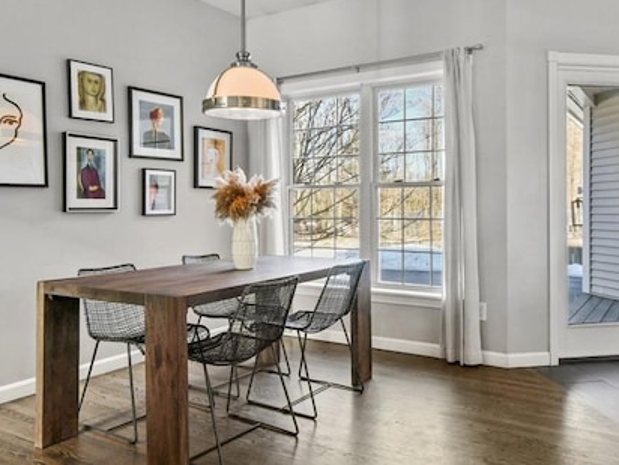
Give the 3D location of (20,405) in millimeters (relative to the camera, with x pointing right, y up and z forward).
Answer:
(-1764, -1054, 3492)

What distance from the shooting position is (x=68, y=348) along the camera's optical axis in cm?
293

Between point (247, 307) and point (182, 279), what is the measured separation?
18.5 inches

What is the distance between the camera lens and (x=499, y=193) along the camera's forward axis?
3839 mm

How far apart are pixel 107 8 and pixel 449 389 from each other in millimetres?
3654

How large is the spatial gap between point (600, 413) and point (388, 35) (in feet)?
10.4

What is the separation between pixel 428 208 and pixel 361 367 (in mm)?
1457

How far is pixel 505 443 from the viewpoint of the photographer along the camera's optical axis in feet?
8.63

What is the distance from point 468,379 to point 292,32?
337 centimetres

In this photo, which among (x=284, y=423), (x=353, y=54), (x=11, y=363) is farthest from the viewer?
(x=353, y=54)

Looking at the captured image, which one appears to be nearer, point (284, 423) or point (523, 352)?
point (284, 423)

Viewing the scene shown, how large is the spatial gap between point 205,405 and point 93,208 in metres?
1.63

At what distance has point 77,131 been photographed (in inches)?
150

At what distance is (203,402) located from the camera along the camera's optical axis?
3406mm

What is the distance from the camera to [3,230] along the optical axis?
3.46m

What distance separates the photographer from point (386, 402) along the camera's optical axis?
10.7 ft

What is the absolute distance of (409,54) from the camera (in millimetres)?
4181

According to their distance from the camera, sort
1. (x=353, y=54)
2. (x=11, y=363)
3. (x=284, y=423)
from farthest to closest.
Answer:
(x=353, y=54) > (x=11, y=363) > (x=284, y=423)

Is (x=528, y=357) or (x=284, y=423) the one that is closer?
(x=284, y=423)

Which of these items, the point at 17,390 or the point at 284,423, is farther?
the point at 17,390

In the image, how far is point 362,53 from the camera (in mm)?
4426

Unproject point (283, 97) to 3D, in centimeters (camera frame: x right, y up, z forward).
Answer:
(-24, 129, 498)

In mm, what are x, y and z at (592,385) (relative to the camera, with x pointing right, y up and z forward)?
(1870, -1009, 3374)
